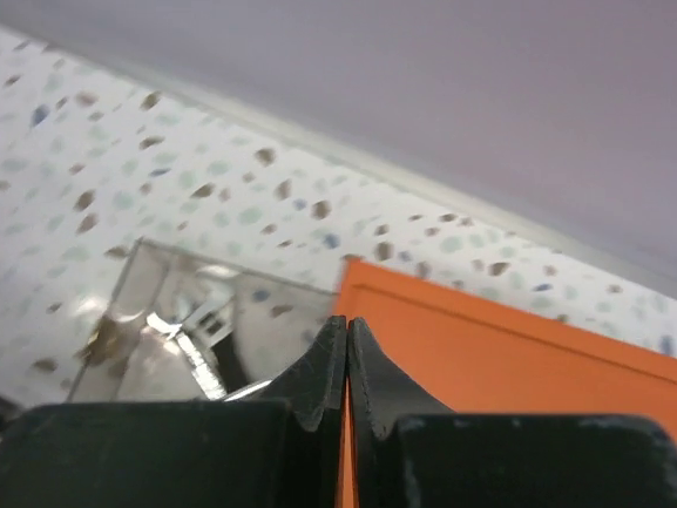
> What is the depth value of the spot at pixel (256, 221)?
0.432 m
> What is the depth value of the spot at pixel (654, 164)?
0.339 m
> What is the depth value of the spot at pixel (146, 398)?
0.373 m
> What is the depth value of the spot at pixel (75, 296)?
0.395 m
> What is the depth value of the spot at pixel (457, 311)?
0.262 m
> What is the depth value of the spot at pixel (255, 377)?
0.385 m
